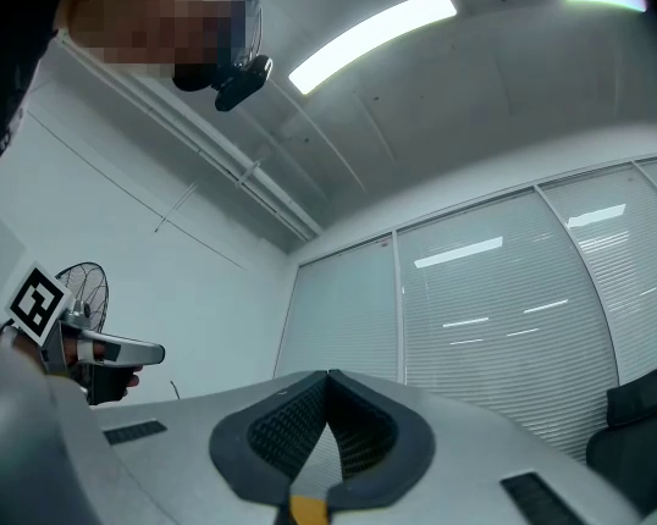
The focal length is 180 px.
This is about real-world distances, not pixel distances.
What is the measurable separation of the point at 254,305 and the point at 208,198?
1.309 metres

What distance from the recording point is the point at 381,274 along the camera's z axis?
4.423 ft

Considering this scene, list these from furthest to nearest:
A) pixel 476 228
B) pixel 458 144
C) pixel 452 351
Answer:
pixel 458 144 → pixel 476 228 → pixel 452 351

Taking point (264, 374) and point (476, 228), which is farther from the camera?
point (264, 374)

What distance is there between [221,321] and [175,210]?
1177 millimetres

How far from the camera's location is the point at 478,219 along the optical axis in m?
1.063

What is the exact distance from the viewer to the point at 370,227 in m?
1.705

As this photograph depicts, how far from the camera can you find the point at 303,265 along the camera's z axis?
82.93 inches

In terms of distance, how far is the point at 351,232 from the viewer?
1854 mm

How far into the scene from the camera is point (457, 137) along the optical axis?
5.367 ft

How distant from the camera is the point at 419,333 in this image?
36.74 inches

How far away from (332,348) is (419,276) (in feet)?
2.581

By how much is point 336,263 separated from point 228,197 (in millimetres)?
1541

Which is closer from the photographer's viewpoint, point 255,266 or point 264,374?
point 264,374

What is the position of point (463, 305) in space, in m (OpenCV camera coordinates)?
(0.741, 0.224, 0.860)

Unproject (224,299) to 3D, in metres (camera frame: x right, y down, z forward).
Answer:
(-0.993, 0.340, 1.592)

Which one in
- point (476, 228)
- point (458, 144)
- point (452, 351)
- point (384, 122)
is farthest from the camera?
point (384, 122)

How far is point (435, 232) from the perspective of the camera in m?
1.238

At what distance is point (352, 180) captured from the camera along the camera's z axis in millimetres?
2565

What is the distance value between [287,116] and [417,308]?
2487 millimetres

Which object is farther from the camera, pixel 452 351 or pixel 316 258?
pixel 316 258

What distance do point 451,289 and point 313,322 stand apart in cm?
107.7

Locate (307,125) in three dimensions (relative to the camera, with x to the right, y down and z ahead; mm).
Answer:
(-270, -1766, 2100)
